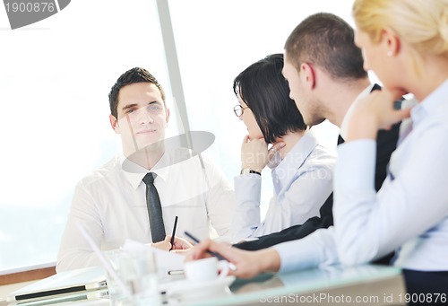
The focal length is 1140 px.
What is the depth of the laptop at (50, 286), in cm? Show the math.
Opposite edges: (7, 296), (106, 278)
Real size: about 22.6 cm
Apparent size = sqrt((106 - 7)^2 + (296 - 278)^2) = 101 px
Depth = focal length * real size / apparent size = 1140 * 22.6 / 101 = 255.1 cm
